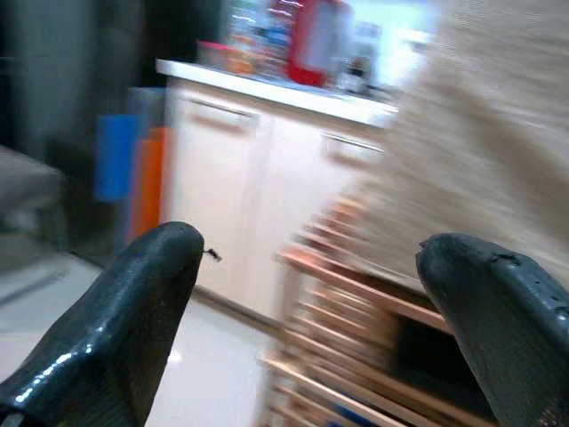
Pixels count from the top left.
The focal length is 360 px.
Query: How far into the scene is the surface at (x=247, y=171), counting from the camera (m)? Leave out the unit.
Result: 1.004
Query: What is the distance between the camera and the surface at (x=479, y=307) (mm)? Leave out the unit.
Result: 78
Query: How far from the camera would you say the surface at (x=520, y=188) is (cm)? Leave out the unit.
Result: 33.6
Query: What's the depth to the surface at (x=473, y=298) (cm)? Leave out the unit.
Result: 8.1
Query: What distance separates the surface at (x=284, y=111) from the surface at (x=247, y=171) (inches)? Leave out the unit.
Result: 7.6
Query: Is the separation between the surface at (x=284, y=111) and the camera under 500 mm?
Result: No
